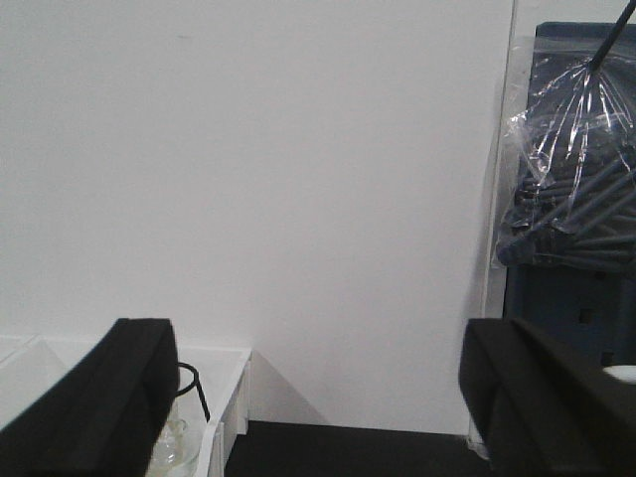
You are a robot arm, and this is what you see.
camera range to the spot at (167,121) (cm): 65.2
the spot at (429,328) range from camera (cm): 67.7
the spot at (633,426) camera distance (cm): 6.9
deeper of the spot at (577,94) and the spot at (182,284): spot at (182,284)
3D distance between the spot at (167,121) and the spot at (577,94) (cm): 50.3
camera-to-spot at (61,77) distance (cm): 64.9
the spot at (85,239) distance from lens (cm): 69.0
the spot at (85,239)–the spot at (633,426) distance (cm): 72.1
